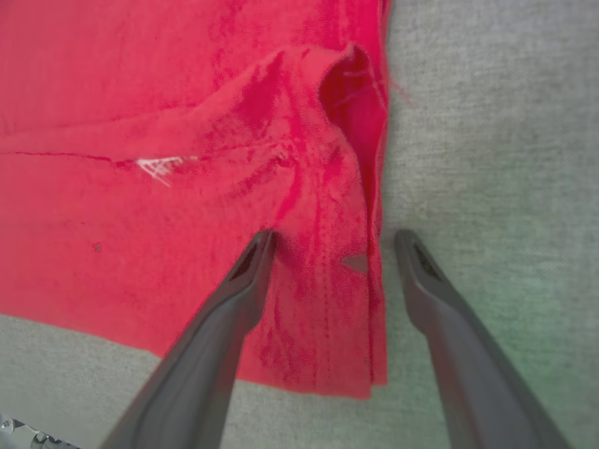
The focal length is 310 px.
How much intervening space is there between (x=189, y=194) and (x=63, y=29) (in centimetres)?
9.6

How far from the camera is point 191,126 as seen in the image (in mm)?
109

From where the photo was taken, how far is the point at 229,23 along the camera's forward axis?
10.6 centimetres

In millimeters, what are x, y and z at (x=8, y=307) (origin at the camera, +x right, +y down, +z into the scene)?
(-162, 47, 180)

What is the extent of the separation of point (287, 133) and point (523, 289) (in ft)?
0.285

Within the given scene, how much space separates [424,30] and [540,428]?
0.329 ft

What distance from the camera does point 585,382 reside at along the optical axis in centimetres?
8.0

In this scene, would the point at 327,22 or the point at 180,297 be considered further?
the point at 180,297

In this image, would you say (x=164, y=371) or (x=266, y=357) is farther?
(x=266, y=357)

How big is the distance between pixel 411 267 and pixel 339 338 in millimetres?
42

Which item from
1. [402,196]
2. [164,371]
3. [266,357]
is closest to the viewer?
[164,371]

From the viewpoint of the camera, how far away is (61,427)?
181mm

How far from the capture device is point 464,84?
8.2 cm

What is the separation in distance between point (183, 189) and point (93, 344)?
99mm

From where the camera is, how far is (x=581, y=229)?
0.075m

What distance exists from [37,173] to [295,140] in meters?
0.133

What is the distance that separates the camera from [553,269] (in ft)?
0.259

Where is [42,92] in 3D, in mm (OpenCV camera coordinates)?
(-116, -59, 143)

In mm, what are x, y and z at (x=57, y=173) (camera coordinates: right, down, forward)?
(-110, -23, 147)

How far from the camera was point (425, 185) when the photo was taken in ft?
0.291

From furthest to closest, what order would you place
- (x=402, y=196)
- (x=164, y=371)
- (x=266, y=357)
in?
1. (x=266, y=357)
2. (x=402, y=196)
3. (x=164, y=371)

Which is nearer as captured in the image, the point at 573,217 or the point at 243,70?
the point at 573,217

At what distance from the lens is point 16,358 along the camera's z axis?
0.185 metres
